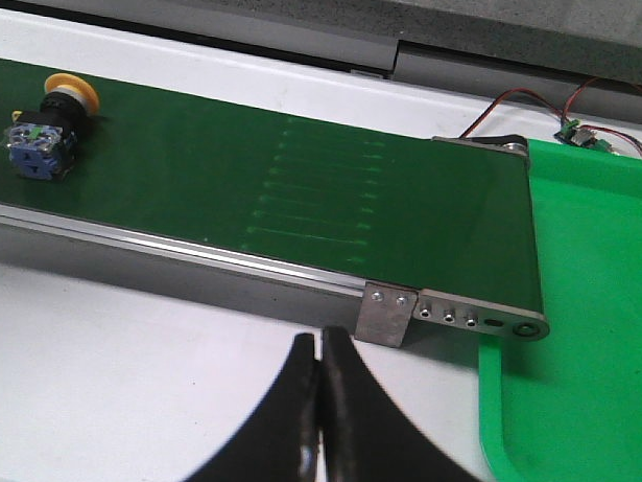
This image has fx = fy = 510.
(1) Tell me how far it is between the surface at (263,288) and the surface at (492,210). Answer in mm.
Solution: 174 mm.
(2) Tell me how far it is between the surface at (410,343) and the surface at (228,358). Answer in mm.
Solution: 130 mm.
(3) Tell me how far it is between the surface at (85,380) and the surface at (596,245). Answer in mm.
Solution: 411 mm.
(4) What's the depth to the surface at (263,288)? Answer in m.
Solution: 0.382 m.
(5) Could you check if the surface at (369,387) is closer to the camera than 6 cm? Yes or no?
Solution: No.
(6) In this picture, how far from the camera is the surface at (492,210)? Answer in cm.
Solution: 36.6 cm.
